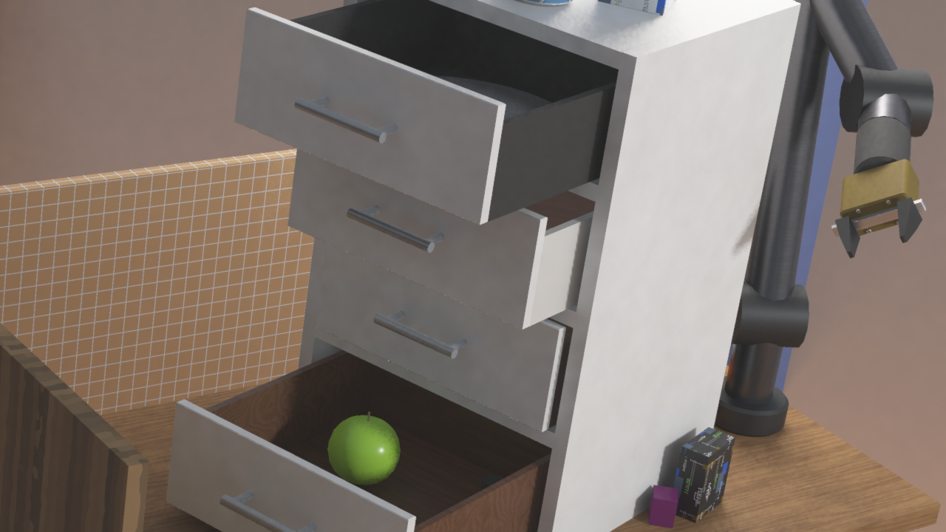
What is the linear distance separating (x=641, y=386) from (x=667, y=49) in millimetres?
399

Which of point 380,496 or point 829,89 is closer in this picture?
point 380,496

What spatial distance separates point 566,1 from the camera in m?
2.35

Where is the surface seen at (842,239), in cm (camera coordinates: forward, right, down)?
(248.8, 39.0, -2.8)

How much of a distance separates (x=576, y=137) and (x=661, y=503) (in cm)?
50.8

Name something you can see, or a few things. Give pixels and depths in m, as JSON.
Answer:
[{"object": "block", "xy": [663, 506], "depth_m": 2.571}]

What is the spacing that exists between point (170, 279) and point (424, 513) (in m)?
0.64

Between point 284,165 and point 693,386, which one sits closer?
point 693,386

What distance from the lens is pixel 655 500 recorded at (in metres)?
2.57

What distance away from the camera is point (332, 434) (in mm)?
2517

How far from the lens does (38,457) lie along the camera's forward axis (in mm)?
2096

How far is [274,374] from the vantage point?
3152 mm

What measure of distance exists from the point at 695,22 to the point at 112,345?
38.19 inches

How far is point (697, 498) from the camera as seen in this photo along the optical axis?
101.90 inches

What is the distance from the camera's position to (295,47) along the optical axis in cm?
224.1

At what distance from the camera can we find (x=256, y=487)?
2.36 m

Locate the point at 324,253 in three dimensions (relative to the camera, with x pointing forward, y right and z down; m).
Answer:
(2.536, -0.159, -0.014)

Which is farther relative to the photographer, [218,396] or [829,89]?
[829,89]
